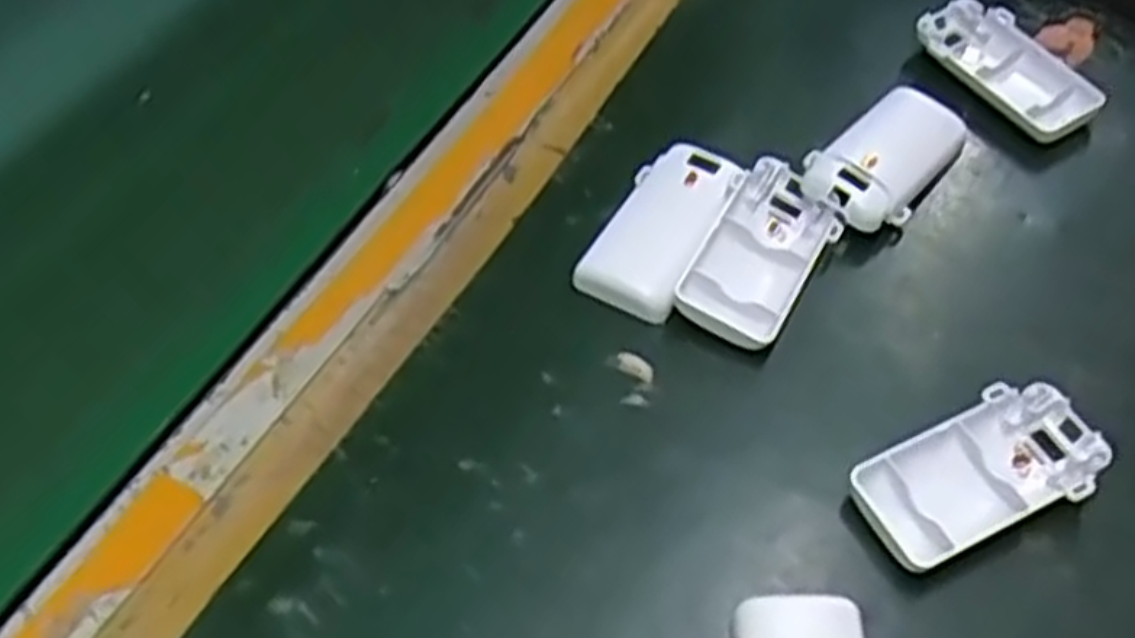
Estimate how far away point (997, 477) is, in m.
0.402
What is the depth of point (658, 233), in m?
0.469
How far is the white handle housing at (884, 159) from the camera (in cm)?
50.7
